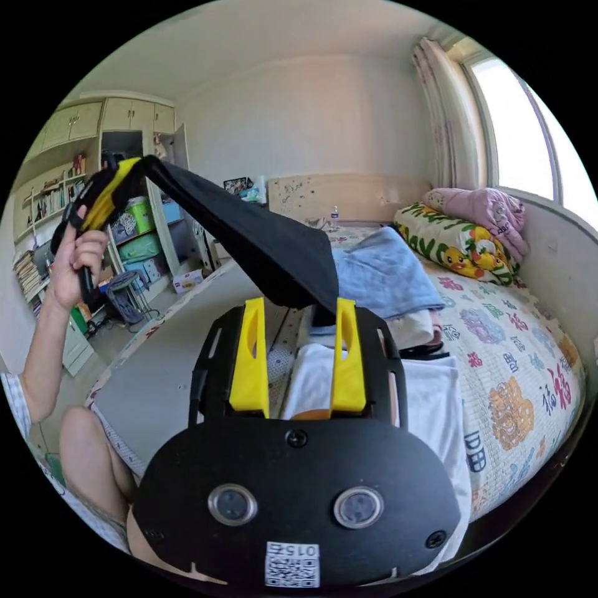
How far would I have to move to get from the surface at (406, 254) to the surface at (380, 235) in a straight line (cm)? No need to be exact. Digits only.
19
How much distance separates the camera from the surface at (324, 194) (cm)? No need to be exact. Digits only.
271
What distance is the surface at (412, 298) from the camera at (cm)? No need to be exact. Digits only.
48
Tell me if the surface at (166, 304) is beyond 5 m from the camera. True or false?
False
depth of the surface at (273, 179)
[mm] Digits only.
2710
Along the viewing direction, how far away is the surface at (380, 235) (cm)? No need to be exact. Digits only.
75
